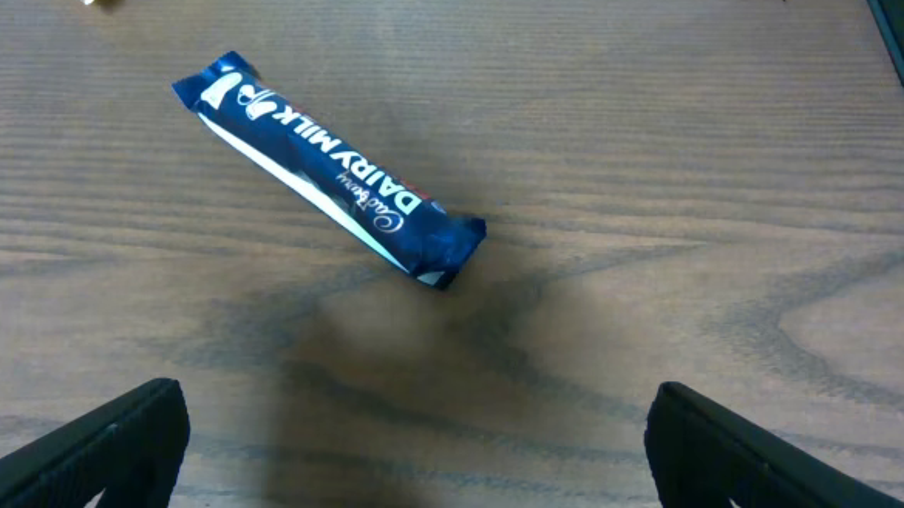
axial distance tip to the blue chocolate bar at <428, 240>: 0.099 m
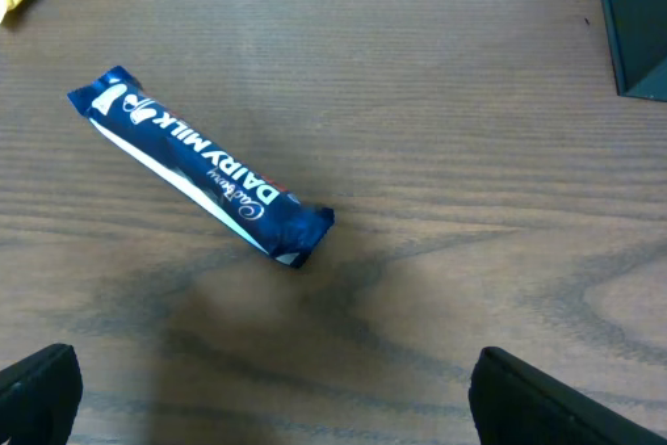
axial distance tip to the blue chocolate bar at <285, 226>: 0.099 m
